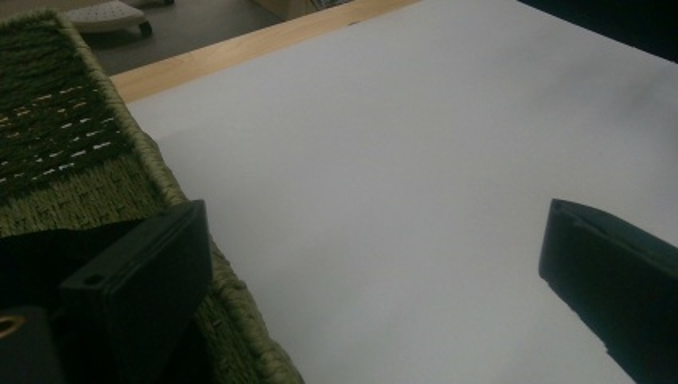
How far do you reckon pixel 277,202 is from pixel 514,285? (in centimetres) A rough figure will do. Digits only. 19
Is the camera more than 60 centimetres away from pixel 277,202? Answer yes or no. no
Please tell me the depth of pixel 258,32 as seen from the camera. (in centimetres) A rough figure will do. Digits only. 49
What's the camera's distance to pixel 151,85? (in centimetres) A rough figure will do. Digits only. 40
